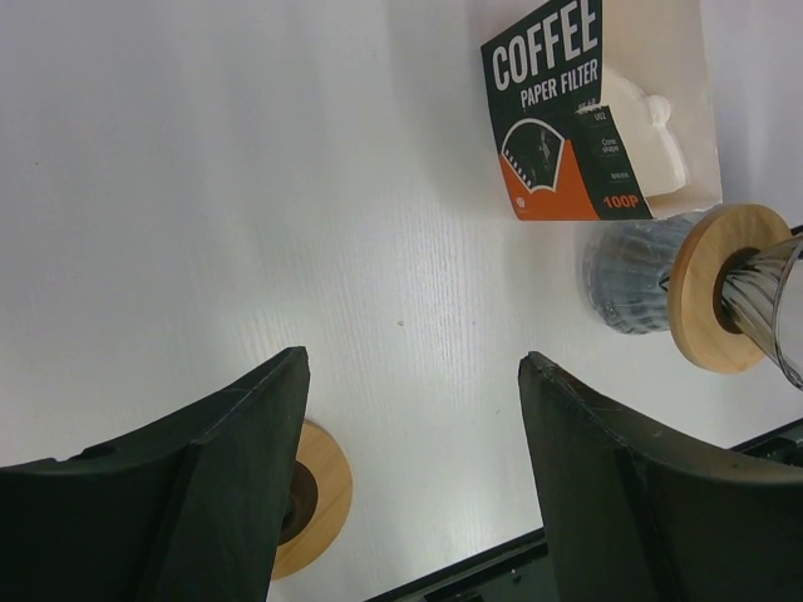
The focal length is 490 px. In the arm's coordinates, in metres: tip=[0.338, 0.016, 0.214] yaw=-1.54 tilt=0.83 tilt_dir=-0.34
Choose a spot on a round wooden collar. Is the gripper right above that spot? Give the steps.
Round wooden collar: at (321, 458)
Going straight down, the gripper lands at: (305, 300)
Offset right in the picture ≈ 0.009 m
Offset up in the picture ≈ -0.111 m
Picture right, in the arm's axes = (cos(yaw), sin(yaw)) = (cos(-1.54), sin(-1.54)) = (0.031, -1.000)
Picture up, in the arm's axes = (-sin(yaw), cos(yaw)) = (1.000, 0.031)
Move = offset right · picture right + offset up · picture up = 0.009 · (0.031, -1.000) + (-0.111) · (1.000, 0.031) = (-0.111, -0.012) m
Goal = tip + move = (0.338, 0.016) + (-0.111, -0.012) = (0.227, 0.004) m
Length of the move = √((-0.111)² + (-0.012)²) = 0.112 m
Lined up (within 0.02 m)? 0.112 ≥ 0.02, so no
